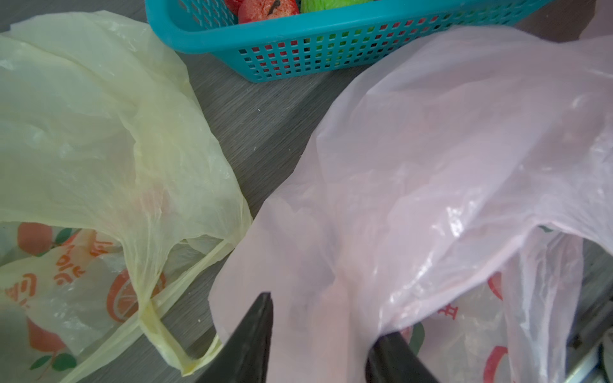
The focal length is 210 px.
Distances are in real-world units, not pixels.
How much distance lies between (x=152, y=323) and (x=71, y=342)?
0.246ft

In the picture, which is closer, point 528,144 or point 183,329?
point 528,144

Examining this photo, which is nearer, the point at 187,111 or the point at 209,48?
the point at 209,48

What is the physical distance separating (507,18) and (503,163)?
20.4 cm

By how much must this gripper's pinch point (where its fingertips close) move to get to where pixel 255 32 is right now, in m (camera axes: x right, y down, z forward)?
(-0.036, -0.145, 0.046)

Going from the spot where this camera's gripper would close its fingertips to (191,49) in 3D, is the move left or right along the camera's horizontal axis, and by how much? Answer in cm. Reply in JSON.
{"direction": "left", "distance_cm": 7.9}

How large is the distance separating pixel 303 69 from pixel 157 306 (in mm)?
257

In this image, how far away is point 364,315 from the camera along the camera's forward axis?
75mm

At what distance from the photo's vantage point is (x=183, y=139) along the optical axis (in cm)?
19.8

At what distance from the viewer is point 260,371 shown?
0.077 metres

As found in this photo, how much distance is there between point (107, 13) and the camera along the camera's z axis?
0.598 feet

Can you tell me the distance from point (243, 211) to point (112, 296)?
0.142 meters

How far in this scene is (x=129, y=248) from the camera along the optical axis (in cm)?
19.3

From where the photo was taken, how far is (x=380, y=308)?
74 millimetres

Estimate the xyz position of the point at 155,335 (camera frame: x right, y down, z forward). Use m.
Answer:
(-0.136, 0.124, 0.189)

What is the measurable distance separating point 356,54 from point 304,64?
52 mm

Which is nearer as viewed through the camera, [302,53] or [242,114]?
[302,53]

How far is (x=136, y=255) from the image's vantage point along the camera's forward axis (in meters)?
0.195

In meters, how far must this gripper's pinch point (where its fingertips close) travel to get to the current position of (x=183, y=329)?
0.199

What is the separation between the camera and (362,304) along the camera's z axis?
3.06 inches

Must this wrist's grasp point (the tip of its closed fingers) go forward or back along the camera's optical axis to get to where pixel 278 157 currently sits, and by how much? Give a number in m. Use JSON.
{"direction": "forward", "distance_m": 0.140}

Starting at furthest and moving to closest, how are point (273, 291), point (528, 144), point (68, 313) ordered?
point (68, 313) → point (273, 291) → point (528, 144)

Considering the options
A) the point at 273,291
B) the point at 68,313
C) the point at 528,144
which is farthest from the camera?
the point at 68,313

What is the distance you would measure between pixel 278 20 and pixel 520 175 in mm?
151

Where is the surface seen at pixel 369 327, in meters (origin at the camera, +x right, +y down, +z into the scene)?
(0.020, 0.045, 0.072)

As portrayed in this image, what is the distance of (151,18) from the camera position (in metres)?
0.144

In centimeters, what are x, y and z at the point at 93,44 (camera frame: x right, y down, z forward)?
(-18.0, -11.0, 17.7)
